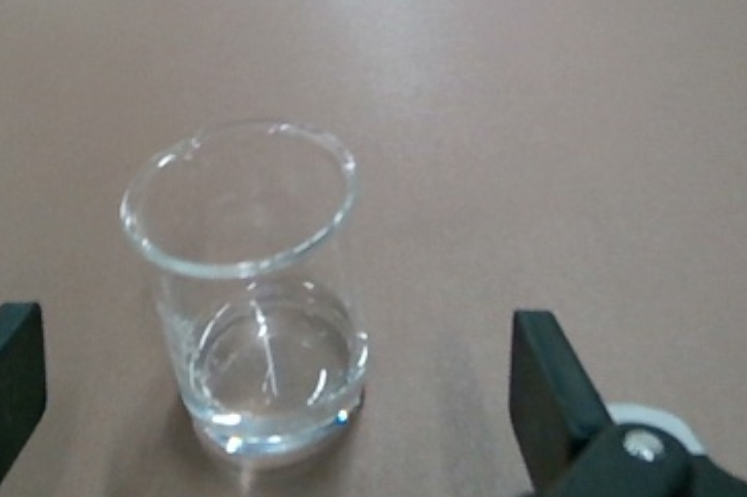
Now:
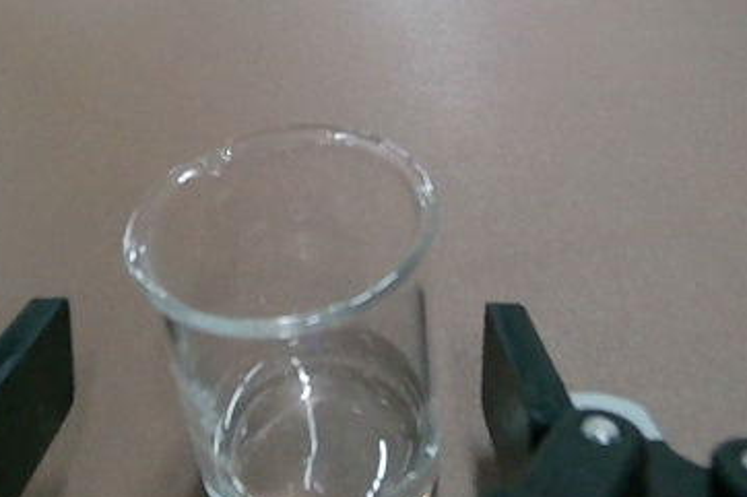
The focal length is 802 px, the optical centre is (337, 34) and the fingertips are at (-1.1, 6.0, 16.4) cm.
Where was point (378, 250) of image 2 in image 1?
[317, 215]
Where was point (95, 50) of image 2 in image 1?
[69, 46]
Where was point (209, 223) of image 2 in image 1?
[185, 197]
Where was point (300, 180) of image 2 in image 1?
[256, 163]
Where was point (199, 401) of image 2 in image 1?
[180, 329]
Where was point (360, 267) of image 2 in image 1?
[301, 227]
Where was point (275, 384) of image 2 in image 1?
[238, 322]
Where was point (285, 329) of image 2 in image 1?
[243, 271]
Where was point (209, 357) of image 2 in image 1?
[188, 295]
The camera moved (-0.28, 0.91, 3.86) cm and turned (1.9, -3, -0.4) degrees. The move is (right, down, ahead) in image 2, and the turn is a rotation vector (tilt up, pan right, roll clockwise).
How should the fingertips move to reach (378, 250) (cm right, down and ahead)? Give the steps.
In image 1: (317, 215)
Lens distortion: small, but the point shifts too little to triangulate reliably
Depth by eye ≈ 18.0 cm
Right of the camera = (x - centre x) × depth / focal length = (378 - 337) × 18.0 / 802 = 0.9 cm
Down from the camera = (y - centre y) × depth / focal length = (250 - 34) × 18.0 / 802 = 4.8 cm
From the fingertips = (right, down, depth) - fingertips = (0.9, 4.8, 18.0) - (-1.1, 6.0, 16.4) = (2.0, -1.2, 1.6) cm
Is that point where the fingertips would close? no
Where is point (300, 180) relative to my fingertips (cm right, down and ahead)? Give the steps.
In image 1: (256, 163)
Lens distortion: small
Corrected for the turn = (256, 163) rotated by (-1.9, 3, 0.4) degrees = (297, 189)
Shift in y = 189 - 180 = 9 px, too small to triangulate
Depth by eye ≈ 18.3 cm
Right of the camera = (x - centre x) × depth / focal length = (300 - 337) × 18.3 / 802 = -0.8 cm
Down from the camera = (y - centre y) × depth / focal length = (180 - 34) × 18.3 / 802 = 3.3 cm
From the fingertips = (right, down, depth) - fingertips = (-0.8, 3.3, 18.3) - (-1.1, 6.0, 16.4) = (0.3, -2.7, 1.9) cm
Is that point where the fingertips would close? no
